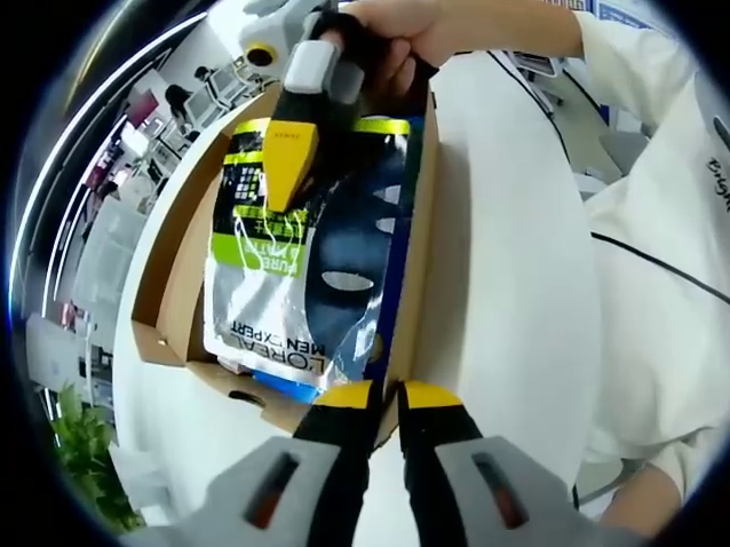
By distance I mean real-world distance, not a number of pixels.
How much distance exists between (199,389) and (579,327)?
1.415 ft

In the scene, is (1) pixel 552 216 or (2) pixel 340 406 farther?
(1) pixel 552 216

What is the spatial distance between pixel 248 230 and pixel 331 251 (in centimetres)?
5.2

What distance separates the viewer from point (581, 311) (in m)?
0.140

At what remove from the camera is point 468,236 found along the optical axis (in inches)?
7.83

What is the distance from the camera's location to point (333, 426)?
0.072 meters

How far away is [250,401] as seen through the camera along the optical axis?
121mm

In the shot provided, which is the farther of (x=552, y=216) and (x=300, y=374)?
(x=552, y=216)

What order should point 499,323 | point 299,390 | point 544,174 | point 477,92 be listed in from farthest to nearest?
point 477,92 → point 544,174 → point 499,323 → point 299,390

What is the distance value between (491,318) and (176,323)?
270 millimetres

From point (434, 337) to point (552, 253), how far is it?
0.430 feet

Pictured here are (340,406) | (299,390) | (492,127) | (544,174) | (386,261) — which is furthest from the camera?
(492,127)

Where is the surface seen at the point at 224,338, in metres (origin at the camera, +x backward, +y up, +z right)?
(-0.130, -0.040, -0.089)

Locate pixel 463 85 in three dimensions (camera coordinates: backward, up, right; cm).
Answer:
(-29.0, 32.2, 16.1)

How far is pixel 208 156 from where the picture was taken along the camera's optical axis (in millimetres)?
271

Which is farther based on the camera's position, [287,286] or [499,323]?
[499,323]

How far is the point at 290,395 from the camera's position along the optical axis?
138 millimetres

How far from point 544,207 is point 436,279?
135 millimetres

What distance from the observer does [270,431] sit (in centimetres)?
19.1

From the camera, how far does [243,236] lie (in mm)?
126

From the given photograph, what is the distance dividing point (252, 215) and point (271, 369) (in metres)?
0.088

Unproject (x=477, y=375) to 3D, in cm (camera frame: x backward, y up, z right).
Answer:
(-15.6, -7.7, 8.4)

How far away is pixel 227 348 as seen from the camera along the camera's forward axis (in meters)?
0.130
